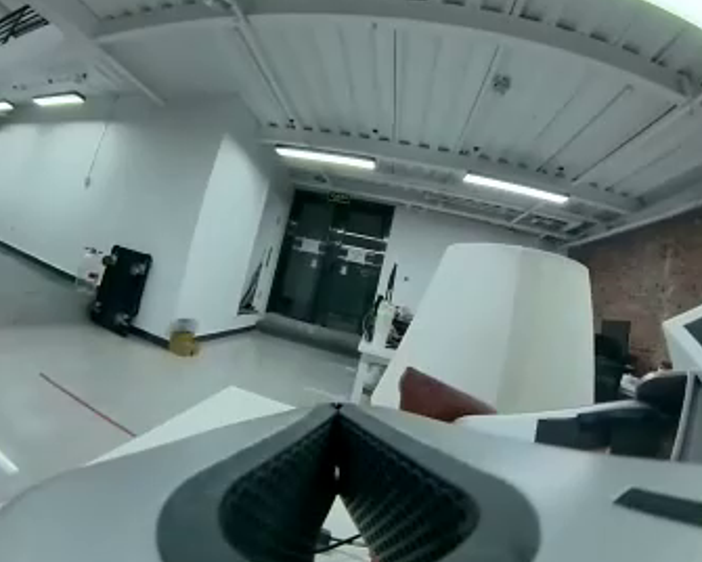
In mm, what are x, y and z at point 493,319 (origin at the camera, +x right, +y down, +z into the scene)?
(109, 31, 233)

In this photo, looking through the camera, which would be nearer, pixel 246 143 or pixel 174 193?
pixel 174 193

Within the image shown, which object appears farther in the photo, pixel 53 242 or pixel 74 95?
pixel 53 242

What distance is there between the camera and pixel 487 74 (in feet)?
6.761

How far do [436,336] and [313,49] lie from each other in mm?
2746

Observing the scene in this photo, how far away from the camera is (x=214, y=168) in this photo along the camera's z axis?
2.964m

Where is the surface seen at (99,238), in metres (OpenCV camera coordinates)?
(-2.864, -0.448, 2.979)

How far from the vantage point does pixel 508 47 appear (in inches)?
68.57

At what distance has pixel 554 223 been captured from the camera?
4.326 metres

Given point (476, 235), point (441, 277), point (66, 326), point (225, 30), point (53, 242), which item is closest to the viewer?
point (441, 277)

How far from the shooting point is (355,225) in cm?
463.1

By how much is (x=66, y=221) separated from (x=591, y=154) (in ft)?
19.764

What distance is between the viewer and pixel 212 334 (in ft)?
12.041

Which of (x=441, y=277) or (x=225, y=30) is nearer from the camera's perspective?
(x=441, y=277)

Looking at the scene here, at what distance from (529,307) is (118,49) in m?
3.801

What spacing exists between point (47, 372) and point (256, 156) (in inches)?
125.57

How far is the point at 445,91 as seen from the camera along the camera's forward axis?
241.0 cm

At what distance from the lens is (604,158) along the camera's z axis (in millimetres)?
2603

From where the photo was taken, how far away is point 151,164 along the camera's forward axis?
297.0 centimetres

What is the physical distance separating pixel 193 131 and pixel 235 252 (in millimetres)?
1535

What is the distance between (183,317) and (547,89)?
392.8cm

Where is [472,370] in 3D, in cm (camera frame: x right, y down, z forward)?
(9.1, 6.7, 22.8)

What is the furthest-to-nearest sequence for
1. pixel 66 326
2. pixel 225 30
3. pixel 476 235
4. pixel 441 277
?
pixel 476 235
pixel 66 326
pixel 225 30
pixel 441 277
